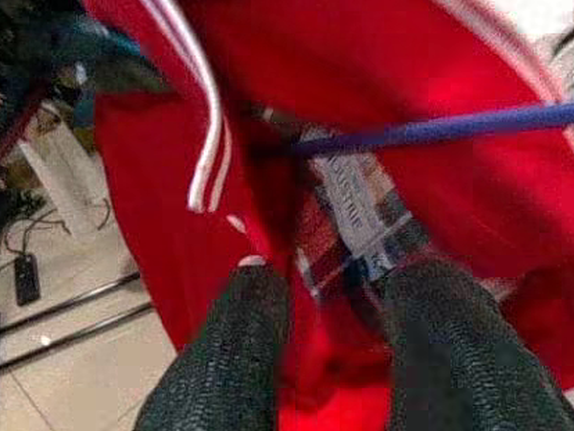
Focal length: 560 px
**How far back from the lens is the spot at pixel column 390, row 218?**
18.3 cm

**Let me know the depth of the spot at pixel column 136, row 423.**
6.6 cm

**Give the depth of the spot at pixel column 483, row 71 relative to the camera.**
14.0 cm

